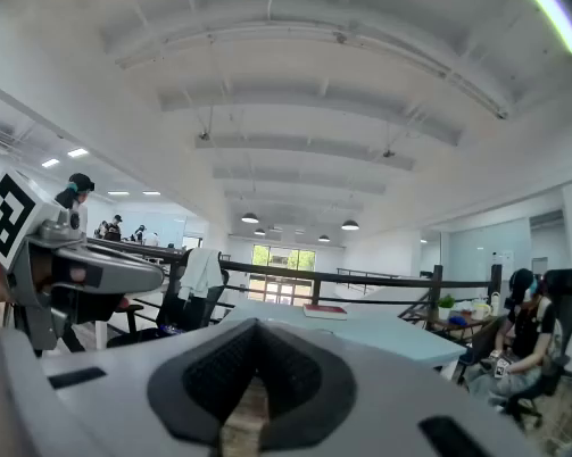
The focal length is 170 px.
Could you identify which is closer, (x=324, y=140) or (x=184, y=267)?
(x=184, y=267)

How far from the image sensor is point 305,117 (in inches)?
120.90

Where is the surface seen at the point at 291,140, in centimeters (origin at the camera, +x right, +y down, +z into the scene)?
(16.6, -205.9, 380.9)

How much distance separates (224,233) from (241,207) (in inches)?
45.76

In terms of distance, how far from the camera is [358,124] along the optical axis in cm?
307.9

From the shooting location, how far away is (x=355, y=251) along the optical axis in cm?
618.3

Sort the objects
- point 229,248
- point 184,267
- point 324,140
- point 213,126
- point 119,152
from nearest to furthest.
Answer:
1. point 184,267
2. point 119,152
3. point 213,126
4. point 324,140
5. point 229,248

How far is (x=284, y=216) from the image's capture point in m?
6.29

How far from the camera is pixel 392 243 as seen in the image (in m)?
5.13

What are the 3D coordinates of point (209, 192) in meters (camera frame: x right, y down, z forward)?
(-2.356, -1.146, 4.984)

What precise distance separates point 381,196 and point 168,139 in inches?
249.76

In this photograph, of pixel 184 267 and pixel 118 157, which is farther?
pixel 118 157

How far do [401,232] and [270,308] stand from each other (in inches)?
212.14

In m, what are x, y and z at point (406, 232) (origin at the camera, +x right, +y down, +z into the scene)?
(3.702, 0.090, 4.819)

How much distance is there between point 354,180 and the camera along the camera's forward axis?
16.803 feet

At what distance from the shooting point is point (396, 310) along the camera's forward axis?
297.9 cm

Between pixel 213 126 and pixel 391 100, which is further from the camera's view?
pixel 213 126

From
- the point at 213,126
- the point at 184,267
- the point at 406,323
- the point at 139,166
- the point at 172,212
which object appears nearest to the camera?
the point at 406,323

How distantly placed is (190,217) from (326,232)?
4840mm

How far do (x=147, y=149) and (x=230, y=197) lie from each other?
3.36m

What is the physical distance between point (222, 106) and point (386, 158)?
3.91 m

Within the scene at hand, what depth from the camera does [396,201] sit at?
501.1 cm

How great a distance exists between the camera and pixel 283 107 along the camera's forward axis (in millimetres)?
2812
